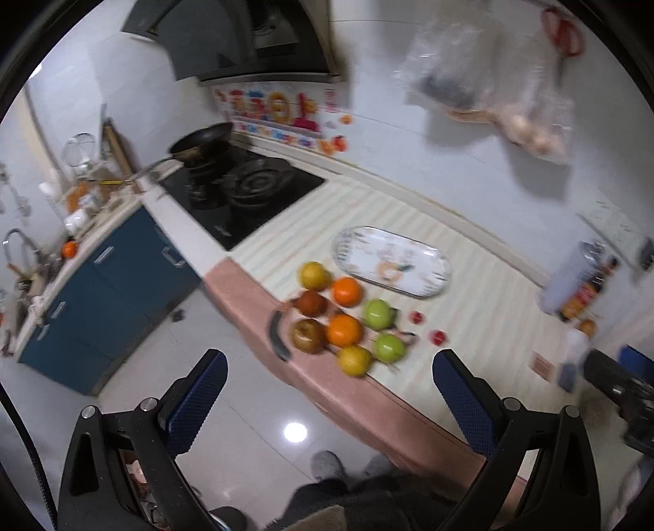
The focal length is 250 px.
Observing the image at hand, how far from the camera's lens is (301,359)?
0.450 meters

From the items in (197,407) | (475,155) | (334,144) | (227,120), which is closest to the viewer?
(197,407)

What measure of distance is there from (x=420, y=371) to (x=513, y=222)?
42.7 centimetres

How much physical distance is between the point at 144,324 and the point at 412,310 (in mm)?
1509

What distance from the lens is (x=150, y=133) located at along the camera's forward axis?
80.8 centimetres

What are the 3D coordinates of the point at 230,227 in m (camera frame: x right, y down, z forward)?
(-0.279, -0.142, 0.663)

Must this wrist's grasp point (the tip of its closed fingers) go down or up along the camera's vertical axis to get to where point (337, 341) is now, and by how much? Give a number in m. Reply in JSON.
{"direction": "down", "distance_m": 0.075}

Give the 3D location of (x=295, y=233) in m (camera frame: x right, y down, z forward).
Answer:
(-0.085, -0.115, 0.638)

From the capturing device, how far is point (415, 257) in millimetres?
566

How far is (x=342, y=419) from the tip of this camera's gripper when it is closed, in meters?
0.358

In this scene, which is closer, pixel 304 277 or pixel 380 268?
pixel 304 277

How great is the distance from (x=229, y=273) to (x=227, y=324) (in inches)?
35.07

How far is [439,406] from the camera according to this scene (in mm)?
379

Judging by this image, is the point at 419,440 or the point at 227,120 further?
the point at 227,120

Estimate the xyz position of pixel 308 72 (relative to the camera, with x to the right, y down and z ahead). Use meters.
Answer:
(-0.051, -0.519, 0.476)

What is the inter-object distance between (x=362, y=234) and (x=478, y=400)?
1.806 ft

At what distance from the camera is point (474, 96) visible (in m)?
0.305

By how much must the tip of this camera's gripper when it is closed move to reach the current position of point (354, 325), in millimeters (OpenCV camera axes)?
(45, 49, 308)

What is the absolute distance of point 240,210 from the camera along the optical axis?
0.706 metres

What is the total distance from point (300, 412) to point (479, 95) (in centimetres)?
129.9

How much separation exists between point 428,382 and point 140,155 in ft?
4.590

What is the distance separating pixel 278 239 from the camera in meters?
0.628

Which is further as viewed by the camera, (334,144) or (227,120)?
(227,120)

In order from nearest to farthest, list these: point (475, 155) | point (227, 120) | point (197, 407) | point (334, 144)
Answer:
point (197, 407)
point (475, 155)
point (334, 144)
point (227, 120)

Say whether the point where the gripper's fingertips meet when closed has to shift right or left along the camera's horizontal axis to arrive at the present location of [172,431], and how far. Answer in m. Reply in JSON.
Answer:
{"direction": "left", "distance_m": 0.052}

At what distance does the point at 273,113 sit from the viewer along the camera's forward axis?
0.784 metres

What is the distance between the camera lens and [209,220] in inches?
27.17
